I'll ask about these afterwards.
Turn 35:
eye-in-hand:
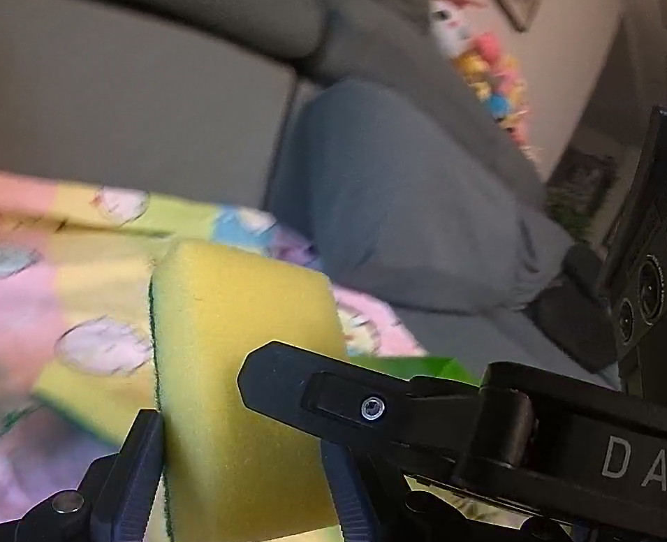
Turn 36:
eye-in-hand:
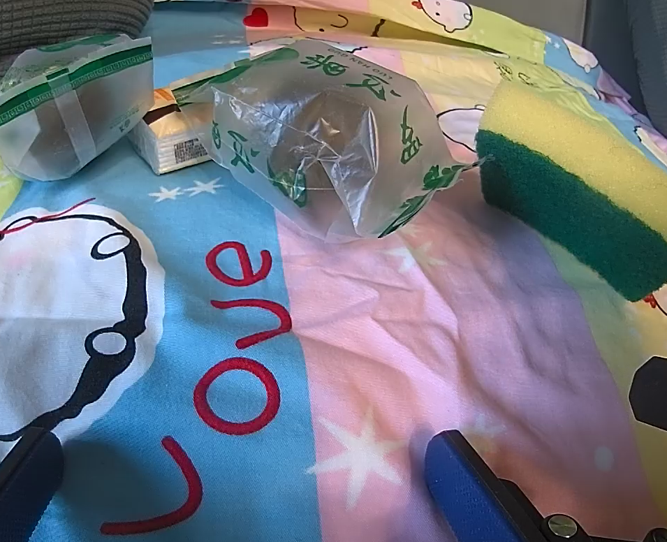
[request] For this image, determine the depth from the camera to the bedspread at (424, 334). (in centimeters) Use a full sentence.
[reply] The camera sees the bedspread at (424, 334) at a depth of 13.4 centimetres.
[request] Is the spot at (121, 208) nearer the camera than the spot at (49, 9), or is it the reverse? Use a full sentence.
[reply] Weighing the spot at (121, 208) against the spot at (49, 9) for camera distance, the nearer is the spot at (121, 208).
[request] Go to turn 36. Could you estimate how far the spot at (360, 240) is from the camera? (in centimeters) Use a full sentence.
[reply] The distance between the lens and the spot at (360, 240) is 15.9 centimetres.
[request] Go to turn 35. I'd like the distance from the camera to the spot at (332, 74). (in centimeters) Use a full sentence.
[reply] The distance between the lens and the spot at (332, 74) is 70.4 centimetres.
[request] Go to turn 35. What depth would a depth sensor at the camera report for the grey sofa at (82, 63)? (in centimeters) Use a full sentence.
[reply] The estimated depth of the grey sofa at (82, 63) from the camera is 43.8 centimetres.
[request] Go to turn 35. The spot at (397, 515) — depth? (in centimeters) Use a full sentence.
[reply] The range from the camera to the spot at (397, 515) is 7.0 centimetres.
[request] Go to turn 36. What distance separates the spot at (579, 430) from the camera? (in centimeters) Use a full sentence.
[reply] Relative to the camera, the spot at (579, 430) sits at a depth of 11.9 centimetres.
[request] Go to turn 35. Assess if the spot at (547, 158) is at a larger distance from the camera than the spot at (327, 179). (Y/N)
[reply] Y
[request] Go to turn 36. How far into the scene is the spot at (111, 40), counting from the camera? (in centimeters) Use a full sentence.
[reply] Relative to the camera, the spot at (111, 40) sits at a depth of 13.0 centimetres.
